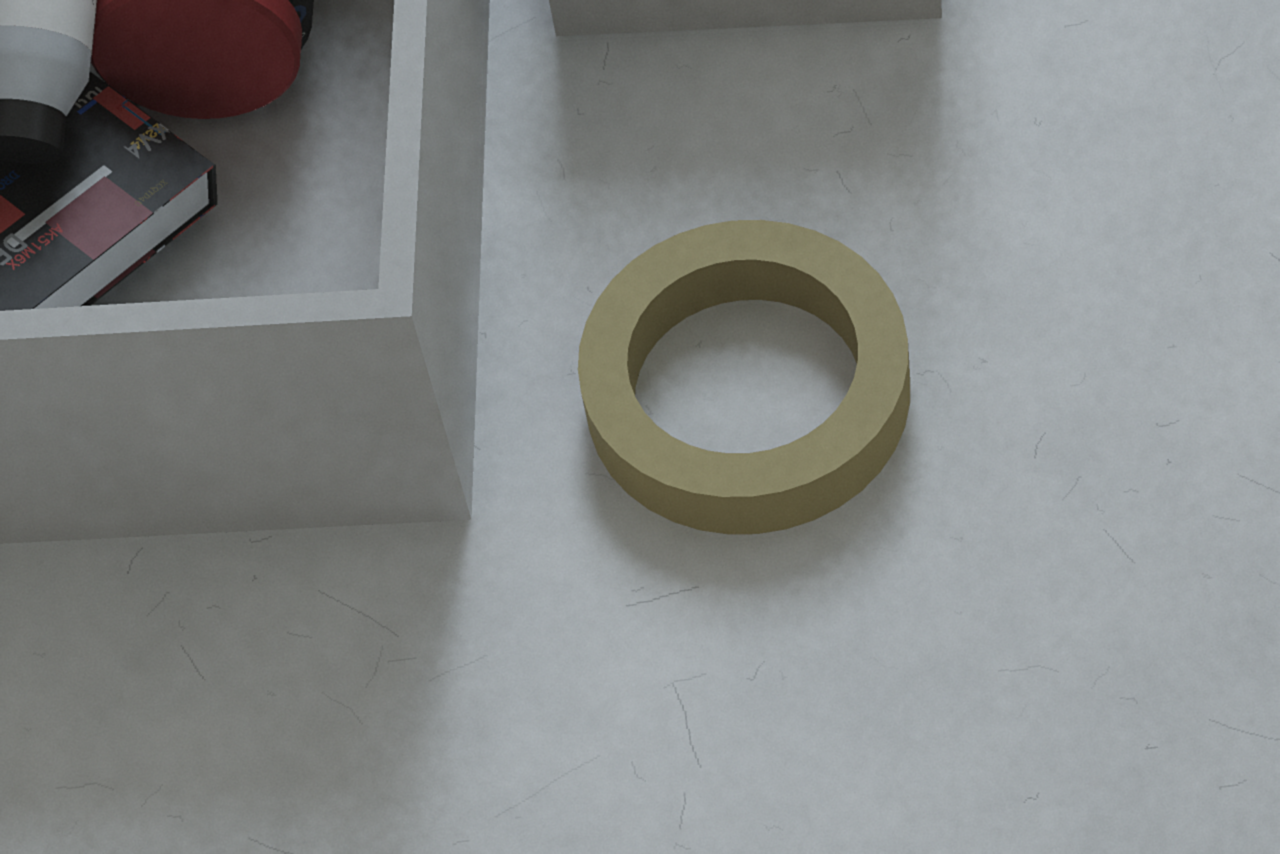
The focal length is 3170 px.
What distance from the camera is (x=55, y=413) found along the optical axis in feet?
3.242

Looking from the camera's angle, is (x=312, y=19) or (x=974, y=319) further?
(x=312, y=19)

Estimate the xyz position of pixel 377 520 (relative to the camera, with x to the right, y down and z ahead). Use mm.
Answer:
(-87, 31, 1044)

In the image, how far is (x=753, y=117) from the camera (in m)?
1.119

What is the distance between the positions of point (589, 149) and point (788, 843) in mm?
278

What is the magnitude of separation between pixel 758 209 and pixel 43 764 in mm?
308

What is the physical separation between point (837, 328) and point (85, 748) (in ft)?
0.931

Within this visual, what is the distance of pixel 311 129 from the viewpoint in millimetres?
1133

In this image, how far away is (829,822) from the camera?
972mm

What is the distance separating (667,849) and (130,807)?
6.76 inches

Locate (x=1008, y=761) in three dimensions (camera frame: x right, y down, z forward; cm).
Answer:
(11.4, 10.3, 97.6)

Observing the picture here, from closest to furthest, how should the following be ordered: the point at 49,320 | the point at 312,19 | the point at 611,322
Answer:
the point at 49,320 → the point at 611,322 → the point at 312,19

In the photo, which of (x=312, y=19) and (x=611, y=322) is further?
(x=312, y=19)

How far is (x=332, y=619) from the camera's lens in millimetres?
1028

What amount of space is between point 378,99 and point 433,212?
0.153 metres

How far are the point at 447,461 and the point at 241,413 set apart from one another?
0.069m

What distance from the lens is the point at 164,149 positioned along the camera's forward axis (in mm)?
1094

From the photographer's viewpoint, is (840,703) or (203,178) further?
(203,178)

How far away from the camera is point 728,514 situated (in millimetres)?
1019

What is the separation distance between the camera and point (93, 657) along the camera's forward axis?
3.380 ft

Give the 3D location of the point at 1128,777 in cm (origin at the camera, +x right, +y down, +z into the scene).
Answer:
(15.0, 10.7, 96.9)

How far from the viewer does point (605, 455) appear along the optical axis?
103.7 centimetres

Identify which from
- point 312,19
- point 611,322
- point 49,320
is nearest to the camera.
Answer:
point 49,320
